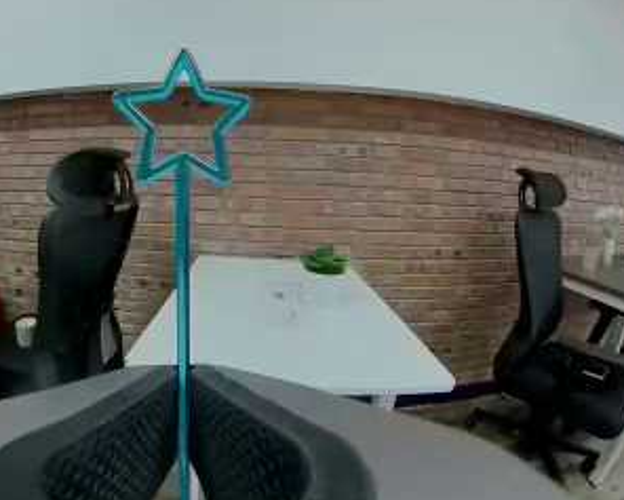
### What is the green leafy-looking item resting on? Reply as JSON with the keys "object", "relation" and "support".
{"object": "green leafy-looking item", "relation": "on", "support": "white table"}

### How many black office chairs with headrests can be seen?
Two chairs

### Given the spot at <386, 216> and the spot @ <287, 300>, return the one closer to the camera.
The spot @ <287, 300>

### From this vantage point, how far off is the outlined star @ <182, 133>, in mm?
1154 mm

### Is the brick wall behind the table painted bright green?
No, it's reddish-brown.

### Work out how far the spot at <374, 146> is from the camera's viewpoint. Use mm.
1349 mm

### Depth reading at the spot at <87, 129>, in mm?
1046 mm

